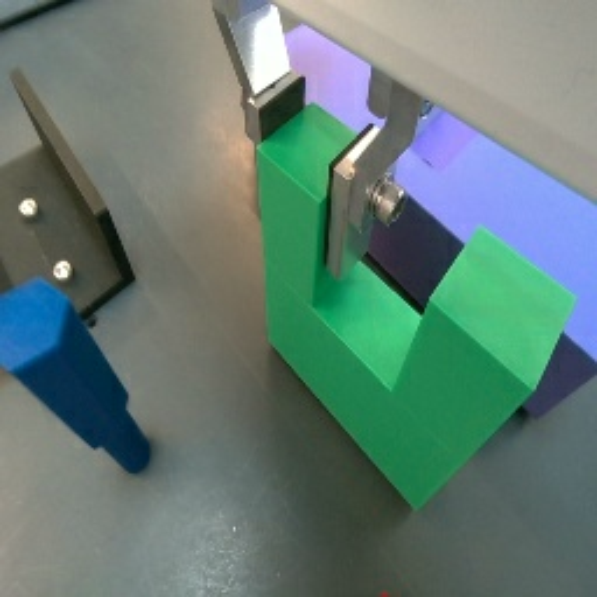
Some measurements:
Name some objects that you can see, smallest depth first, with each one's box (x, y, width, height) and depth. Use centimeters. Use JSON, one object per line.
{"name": "purple block", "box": [287, 28, 310, 387], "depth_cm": 19.6}
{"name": "black metal bracket", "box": [0, 70, 135, 247], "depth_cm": 23.2}

